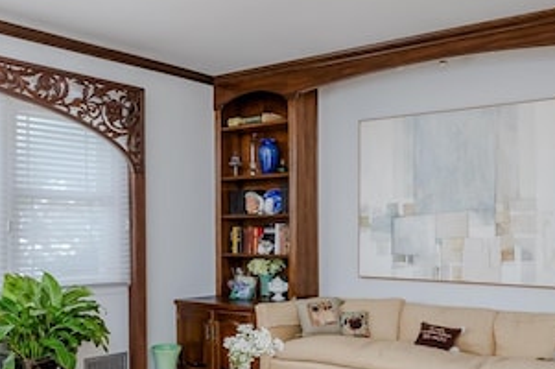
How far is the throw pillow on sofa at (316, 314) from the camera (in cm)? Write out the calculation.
Endpoints: (297, 311), (341, 311)
True span ≈ 33.9 cm
Span in the image = 341 − 297 = 44 px
Focal length ≈ 650 px
Distance = focal length × true span ÷ span in the image = 650 × 33.9 ÷ 44 = 500.8 cm
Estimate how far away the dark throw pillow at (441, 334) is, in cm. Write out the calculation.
Endpoints: (417, 333), (458, 340)
True span ≈ 29.4 cm
Span in the image = √((458 − 417)² + (340 − 333)²) = 42 px
Distance = focal length × true span ÷ span in the image = 650 × 29.4 ÷ 42 = 455.0 cm
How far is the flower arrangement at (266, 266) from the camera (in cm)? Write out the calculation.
Endpoints: (246, 266), (285, 266)
True span ≈ 33.4 cm
Span in the image = 285 − 246 = 39 px
Distance = focal length × true span ÷ span in the image = 650 × 33.4 ÷ 39 = 556.7 cm
